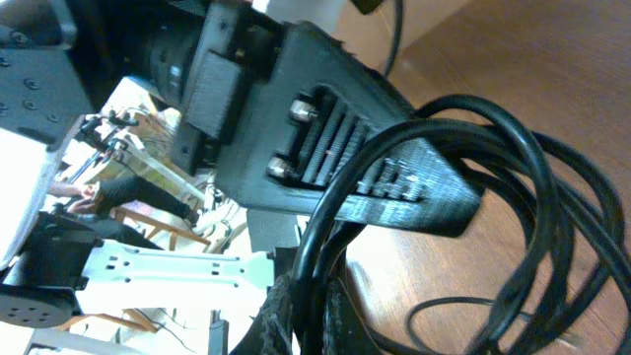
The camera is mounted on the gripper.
In terms of distance to the camera, which is greater: the spot at [369, 77] or the spot at [120, 249]?
Answer:
the spot at [120, 249]
What's the z-distance of the spot at [241, 141] from the camera? A rough figure will do.
Answer:
around 115 mm
Give the 3D distance separating the spot at [478, 318] and the spot at [246, 140]. A rough figure will do.
Answer:
around 401 mm
what is distance of the spot at [254, 107] to the camera
A rough figure will do.
Answer:
around 110 mm
how far the spot at [120, 249] from the spot at [254, 107]
A rough figure will do.
Answer:
around 316 mm
